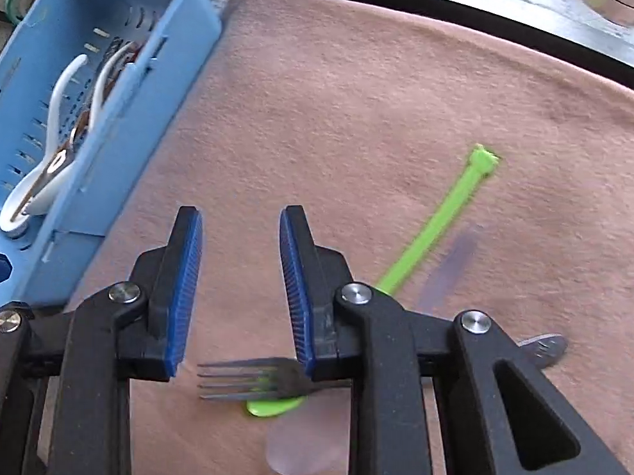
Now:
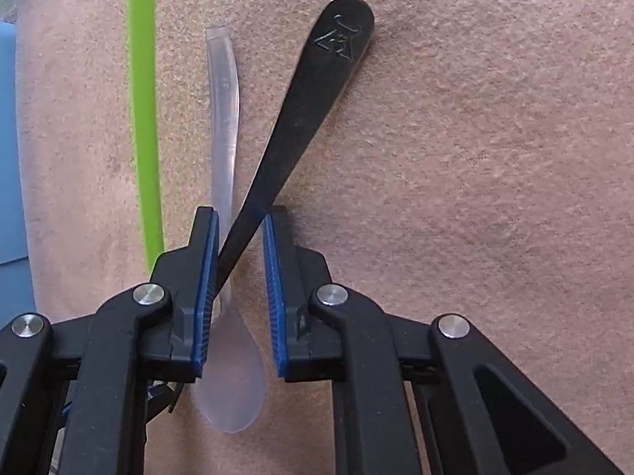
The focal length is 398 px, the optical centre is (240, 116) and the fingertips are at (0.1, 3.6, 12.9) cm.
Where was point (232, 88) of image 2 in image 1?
[460, 266]
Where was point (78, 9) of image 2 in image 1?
[344, 97]
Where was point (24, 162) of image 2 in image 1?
[170, 161]
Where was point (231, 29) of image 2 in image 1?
[481, 233]
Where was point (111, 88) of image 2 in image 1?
[351, 193]
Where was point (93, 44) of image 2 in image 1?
[349, 142]
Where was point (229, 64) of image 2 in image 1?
[469, 255]
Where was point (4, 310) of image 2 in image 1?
[50, 276]
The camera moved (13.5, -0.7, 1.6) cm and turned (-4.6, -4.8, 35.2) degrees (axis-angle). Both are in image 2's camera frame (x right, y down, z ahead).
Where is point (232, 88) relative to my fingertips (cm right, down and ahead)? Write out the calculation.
In image 1: (460, 266)
Lens distortion: too large to triangulate
Depth by eye: about 12.9 cm
Right of the camera = (x - centre x) * depth / focal length = (232 - 240) * 12.9 / 398 = -0.3 cm
Down from the camera = (y - centre y) * depth / focal length = (88 - 116) * 12.9 / 398 = -0.9 cm
From the fingertips = (right, down, depth) - fingertips = (-0.3, -0.9, 12.9) - (0.1, 3.6, 12.9) = (-0.4, -4.5, 0.0) cm
Would closing now pinch that exact spot? no
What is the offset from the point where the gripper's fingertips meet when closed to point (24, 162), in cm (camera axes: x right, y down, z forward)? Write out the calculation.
In image 1: (170, 161)
Lens distortion: too large to triangulate
Depth by eye: about 22.8 cm
Right of the camera: about -14.0 cm
Down from the camera: about 3.0 cm
From the fingertips = (right, down, depth) - fingertips = (-14.0, 3.0, 22.8) - (0.1, 3.6, 12.9) = (-14.1, -0.6, 9.9) cm
Would closing now pinch that exact spot? no
